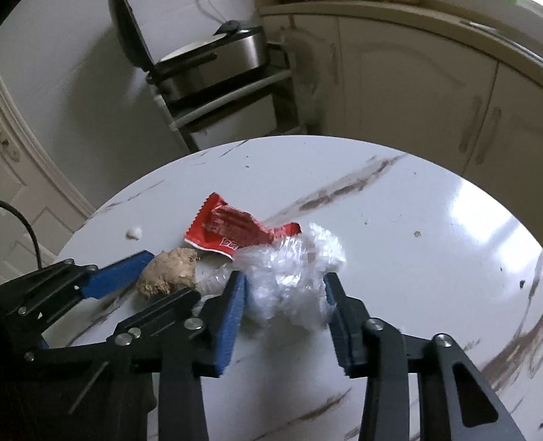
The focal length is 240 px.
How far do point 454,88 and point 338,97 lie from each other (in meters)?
0.39

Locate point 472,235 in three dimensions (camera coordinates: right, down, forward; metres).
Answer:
(0.136, 0.010, 0.119)

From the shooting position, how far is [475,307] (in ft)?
0.31

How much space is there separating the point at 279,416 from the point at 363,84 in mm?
674

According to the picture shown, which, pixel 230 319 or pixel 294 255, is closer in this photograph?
pixel 230 319

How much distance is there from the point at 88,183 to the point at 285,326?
111.3cm

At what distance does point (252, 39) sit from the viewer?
0.54 m

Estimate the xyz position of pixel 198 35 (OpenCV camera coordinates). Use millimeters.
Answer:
(-283, -692, 671)

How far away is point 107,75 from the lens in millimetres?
605

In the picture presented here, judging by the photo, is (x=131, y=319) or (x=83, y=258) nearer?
(x=131, y=319)

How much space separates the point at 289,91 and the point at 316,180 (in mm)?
678

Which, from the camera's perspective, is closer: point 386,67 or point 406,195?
point 406,195

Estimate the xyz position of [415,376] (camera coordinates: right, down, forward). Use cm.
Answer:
(7.4, 8.1, 8.7)

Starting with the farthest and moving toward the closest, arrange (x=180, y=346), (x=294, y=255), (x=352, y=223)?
(x=352, y=223)
(x=294, y=255)
(x=180, y=346)

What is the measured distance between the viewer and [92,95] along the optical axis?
0.62 metres

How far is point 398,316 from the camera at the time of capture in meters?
0.11

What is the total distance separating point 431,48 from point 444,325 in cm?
49.2

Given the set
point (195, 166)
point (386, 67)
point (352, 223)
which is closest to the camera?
point (352, 223)

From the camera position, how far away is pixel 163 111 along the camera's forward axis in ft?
1.91

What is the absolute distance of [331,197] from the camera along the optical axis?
164 mm

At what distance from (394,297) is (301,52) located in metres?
0.80

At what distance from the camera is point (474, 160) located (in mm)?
354

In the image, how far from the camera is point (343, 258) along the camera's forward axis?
132 millimetres
